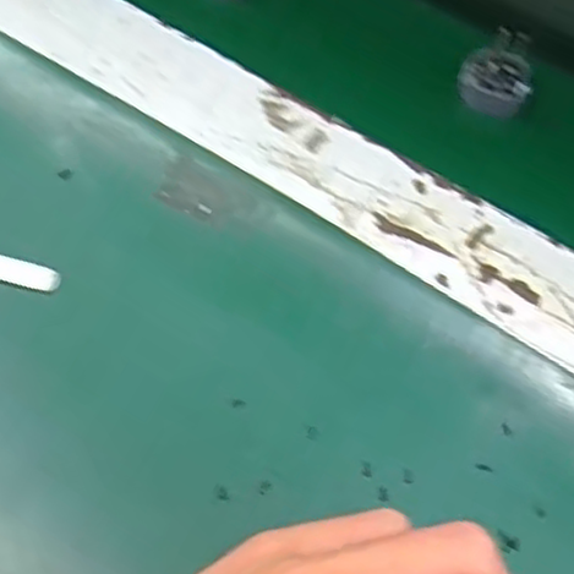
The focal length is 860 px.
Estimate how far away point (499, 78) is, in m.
0.367
